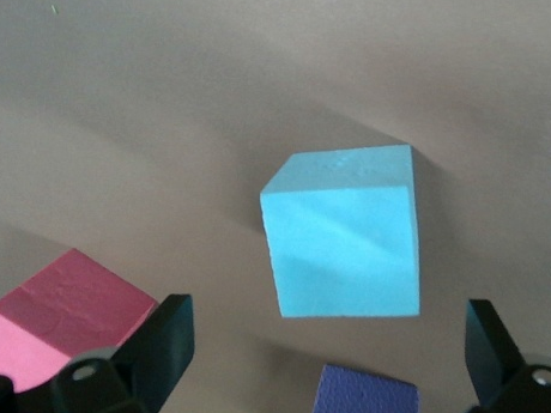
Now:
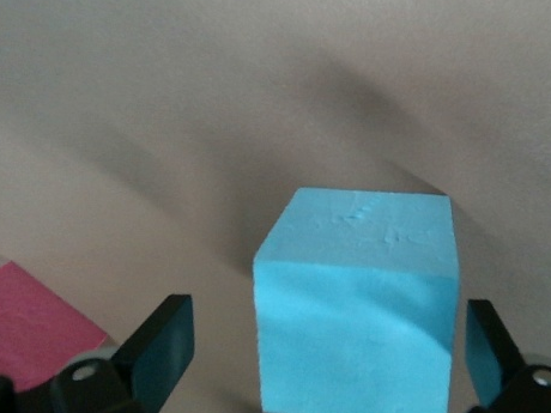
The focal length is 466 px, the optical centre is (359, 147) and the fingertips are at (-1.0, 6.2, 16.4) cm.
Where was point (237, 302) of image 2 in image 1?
[255, 255]
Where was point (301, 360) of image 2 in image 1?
[305, 270]
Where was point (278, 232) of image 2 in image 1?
[277, 179]
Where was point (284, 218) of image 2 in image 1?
[281, 171]
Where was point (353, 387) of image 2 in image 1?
[347, 286]
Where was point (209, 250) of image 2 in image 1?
[228, 217]
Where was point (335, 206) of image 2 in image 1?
[321, 160]
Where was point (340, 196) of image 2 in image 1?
[325, 154]
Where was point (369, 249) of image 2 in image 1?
[344, 179]
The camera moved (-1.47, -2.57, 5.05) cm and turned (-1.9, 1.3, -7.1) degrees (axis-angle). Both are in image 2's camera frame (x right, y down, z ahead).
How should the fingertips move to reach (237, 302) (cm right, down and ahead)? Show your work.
In image 1: (255, 255)
Lens distortion: small
Without the rotation = (255, 255) rotated by (1.9, -1.3, 7.1) degrees = (233, 225)
Shift in y = 225 − 302 = -77 px
Pixels from centre = 225 − 147 = 78 px
Depth = (focal length × move down − pixels from centre × move ahead) ÷ shift = (466 × (-2.57) − 78 × 5.05) ÷ (-77) = (-1197.62 − 393.9) ÷ (-77) = -1591.52 ÷ (-77) = 20.7 cm
Right of the camera = (x − centre x) × depth ÷ focal length = (237 − 359) × 20.7 ÷ 466 = -5.4 cm
Down from the camera = (y − centre y) × depth ÷ focal length = (302 − 147) × 20.7 ÷ 466 = 6.9 cm
Offset = (right, down, depth) − fingertips = (-5.4, 6.9, 20.7) − (-1.0, 6.2, 16.4) = (-4.4, 0.7, 4.3) cm
If I closed now, would that point be between the fingertips? no
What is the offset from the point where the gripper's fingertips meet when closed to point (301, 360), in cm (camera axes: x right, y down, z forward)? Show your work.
In image 1: (305, 270)
Lens distortion: small
Without the rotation = (305, 270) rotated by (1.9, -1.3, 7.1) degrees = (281, 246)
Shift in y = 246 − 360 = -114 px
Pixels from centre = 246 − 147 = 99 px
Depth = (focal length × move down − pixels from centre × move ahead) ÷ shift = (466 × (-2.57) − 99 × 5.05) ÷ (-114) = (-1197.62 − 499.95) ÷ (-114) = -1697.57 ÷ (-114) = 14.9 cm
Right of the camera = (x − centre x) × depth ÷ focal length = (301 − 359) × 14.9 ÷ 466 = -1.9 cm
Down from the camera = (y − centre y) × depth ÷ focal length = (360 − 147) × 14.9 ÷ 466 = 6.8 cm
Offset = (right, down, depth) − fingertips = (-1.9, 6.8, 14.9) − (-1.0, 6.2, 16.4) = (-0.9, 0.6, -1.5) cm
If I closed now, would that point be between the fingertips? yes
